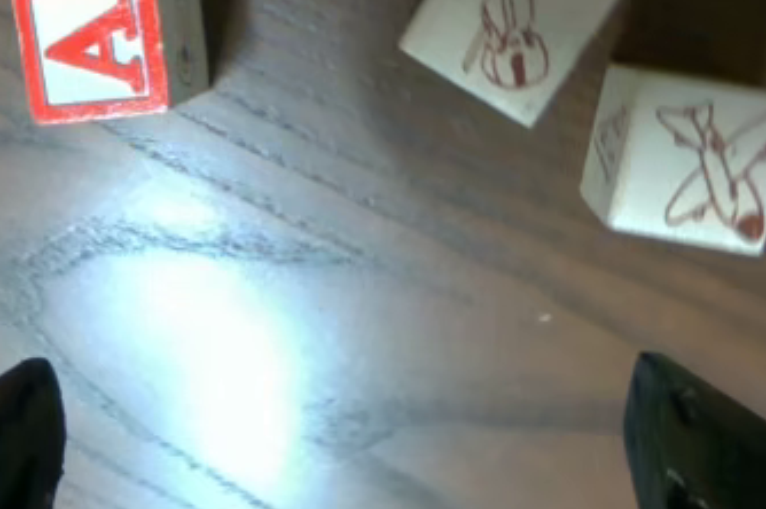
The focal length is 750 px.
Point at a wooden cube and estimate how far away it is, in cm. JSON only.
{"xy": [111, 26], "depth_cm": 14.6}
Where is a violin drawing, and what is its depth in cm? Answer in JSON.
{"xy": [507, 47], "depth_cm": 13.8}
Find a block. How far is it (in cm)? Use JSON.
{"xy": [517, 3], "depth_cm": 13.6}
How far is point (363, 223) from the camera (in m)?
0.18
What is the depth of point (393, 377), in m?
0.18
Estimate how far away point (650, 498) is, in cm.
8.8
